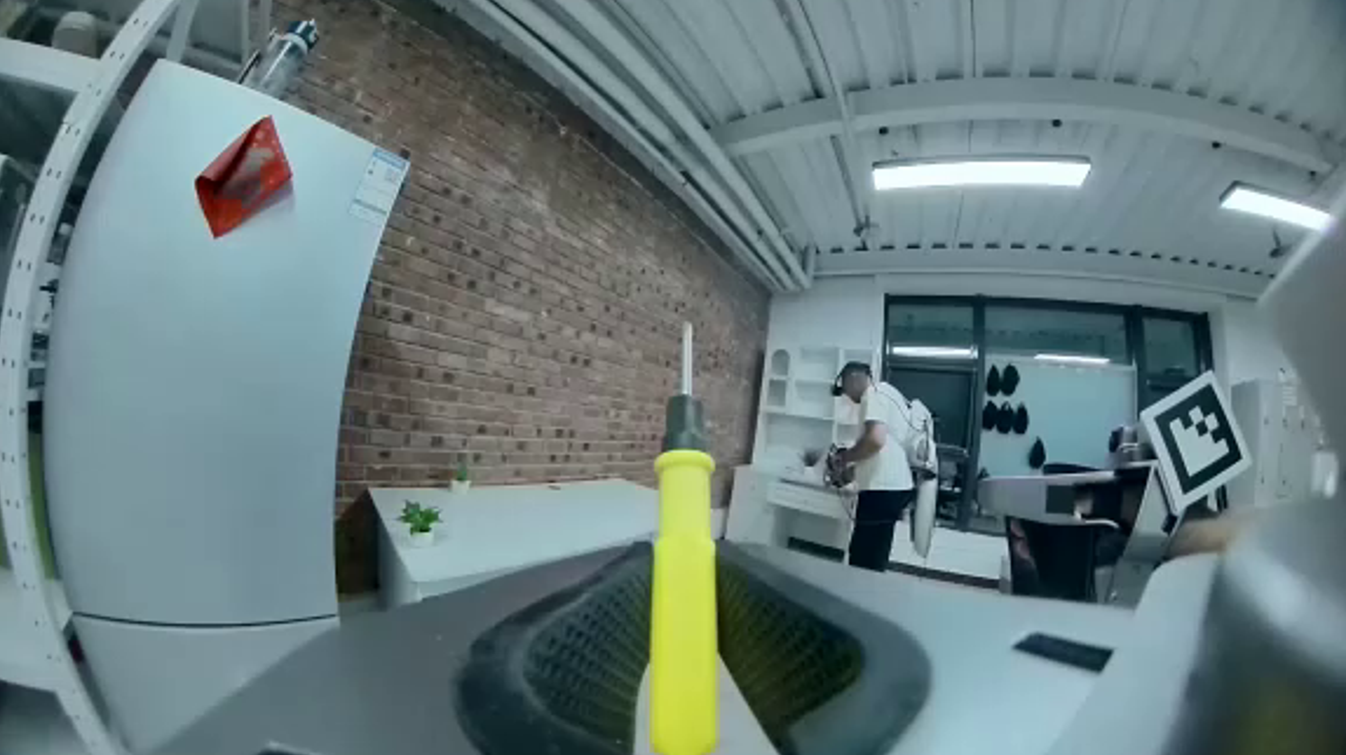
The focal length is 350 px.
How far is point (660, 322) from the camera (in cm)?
206.7
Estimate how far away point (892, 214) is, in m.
2.376
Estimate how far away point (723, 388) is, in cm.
278.2
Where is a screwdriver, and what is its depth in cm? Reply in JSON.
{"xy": [681, 596], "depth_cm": 9.3}
